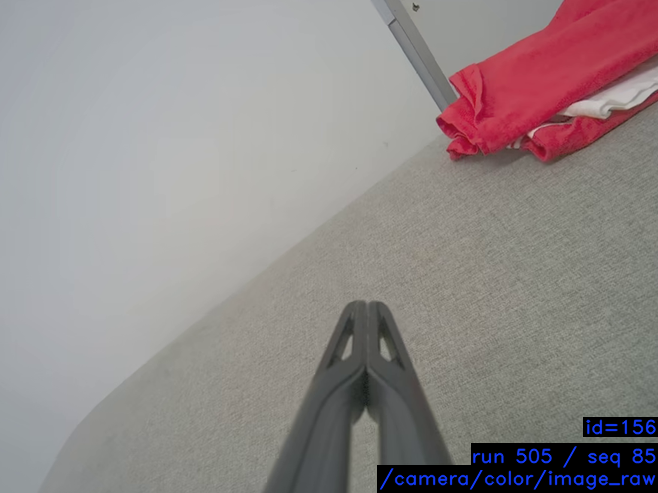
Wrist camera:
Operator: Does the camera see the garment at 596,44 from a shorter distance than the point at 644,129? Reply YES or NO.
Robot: NO
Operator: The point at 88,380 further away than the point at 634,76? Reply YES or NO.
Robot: YES
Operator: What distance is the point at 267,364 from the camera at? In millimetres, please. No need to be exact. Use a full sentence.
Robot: Relative to the camera, the point at 267,364 sits at a depth of 300 millimetres.
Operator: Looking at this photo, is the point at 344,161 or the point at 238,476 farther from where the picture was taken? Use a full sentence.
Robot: Between the point at 238,476 and the point at 344,161, the one that lies farther from the camera is the point at 344,161.
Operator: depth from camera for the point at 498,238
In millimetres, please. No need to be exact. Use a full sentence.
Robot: The distance between the camera and the point at 498,238 comes out to 218 millimetres.
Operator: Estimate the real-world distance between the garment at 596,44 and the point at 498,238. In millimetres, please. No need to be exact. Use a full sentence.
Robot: The distance from the garment at 596,44 to the point at 498,238 is 160 millimetres.
